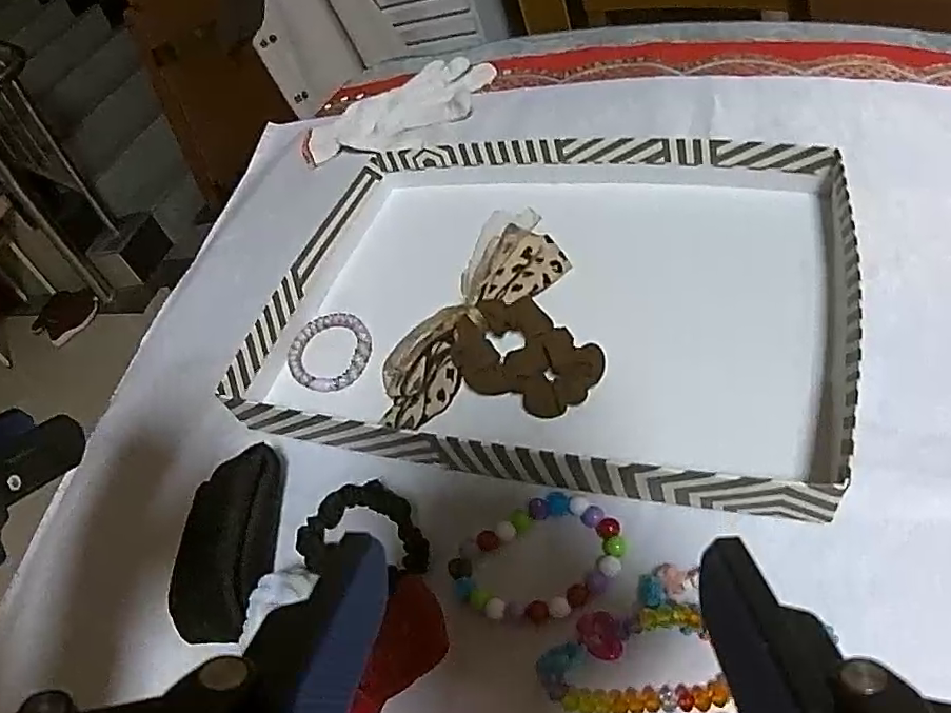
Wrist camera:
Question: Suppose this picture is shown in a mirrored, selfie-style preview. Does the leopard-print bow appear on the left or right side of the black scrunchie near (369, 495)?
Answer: left

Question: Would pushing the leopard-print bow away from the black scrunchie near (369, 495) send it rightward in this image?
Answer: yes

